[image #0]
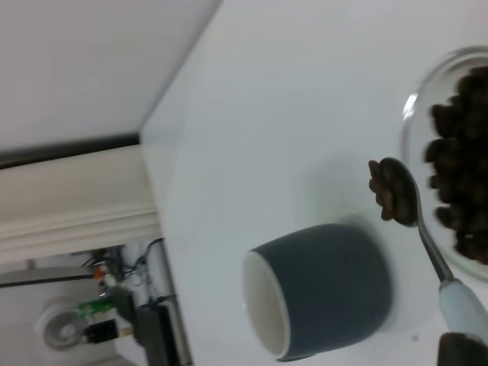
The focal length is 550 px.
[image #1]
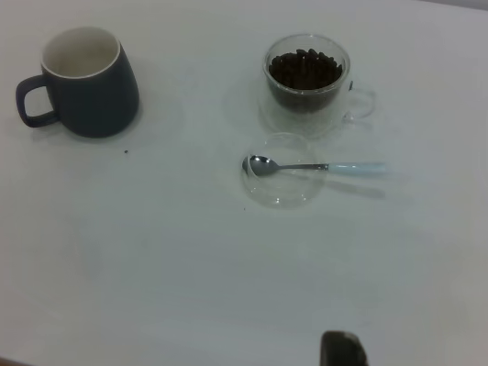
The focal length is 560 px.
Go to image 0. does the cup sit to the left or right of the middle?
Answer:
right
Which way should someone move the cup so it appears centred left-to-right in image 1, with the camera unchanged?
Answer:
right
